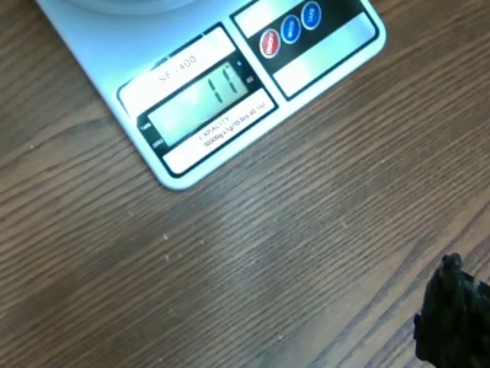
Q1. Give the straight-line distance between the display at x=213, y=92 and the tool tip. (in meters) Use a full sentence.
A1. The gap between the jaw tips and the display at x=213, y=92 is about 0.160 m.

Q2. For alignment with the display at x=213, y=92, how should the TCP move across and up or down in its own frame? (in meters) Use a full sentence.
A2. In the gripper frame, pointing the fingers straight at the display at x=213, y=92 calls for a shift of 0.003 m right and 0.023 m down.

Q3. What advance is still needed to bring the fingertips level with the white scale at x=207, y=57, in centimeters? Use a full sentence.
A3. The approach-axis offset between the TCP and the white scale at x=207, y=57 is 16.7 cm.

